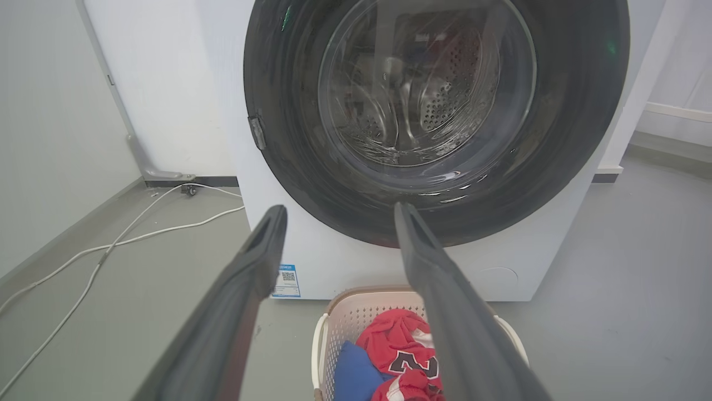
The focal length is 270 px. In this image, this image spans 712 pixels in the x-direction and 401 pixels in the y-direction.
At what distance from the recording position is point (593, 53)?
1.040 feet

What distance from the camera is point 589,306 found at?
63.6cm

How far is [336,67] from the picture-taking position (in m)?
0.397

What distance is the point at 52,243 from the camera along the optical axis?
30.53 inches

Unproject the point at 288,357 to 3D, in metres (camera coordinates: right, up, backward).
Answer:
(-0.133, -0.342, -0.563)

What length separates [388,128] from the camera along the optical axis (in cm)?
47.1

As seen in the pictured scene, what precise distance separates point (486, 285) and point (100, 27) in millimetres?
1387

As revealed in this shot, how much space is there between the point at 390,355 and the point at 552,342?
0.383m

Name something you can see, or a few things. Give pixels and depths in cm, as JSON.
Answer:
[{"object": "perforated drum", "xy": [448, 97], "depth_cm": 43.8}]

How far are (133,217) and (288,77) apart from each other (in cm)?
101.3

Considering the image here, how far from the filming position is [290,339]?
1.957ft

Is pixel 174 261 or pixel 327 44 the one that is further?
pixel 174 261

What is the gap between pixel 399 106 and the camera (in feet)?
1.477

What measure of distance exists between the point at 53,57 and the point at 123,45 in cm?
19.9

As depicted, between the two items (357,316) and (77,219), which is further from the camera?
(77,219)

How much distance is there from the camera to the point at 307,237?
0.542 metres

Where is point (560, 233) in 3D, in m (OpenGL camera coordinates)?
(0.400, -0.076, -0.514)

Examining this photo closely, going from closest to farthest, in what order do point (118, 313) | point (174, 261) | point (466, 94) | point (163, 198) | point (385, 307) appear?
point (466, 94) → point (385, 307) → point (118, 313) → point (174, 261) → point (163, 198)
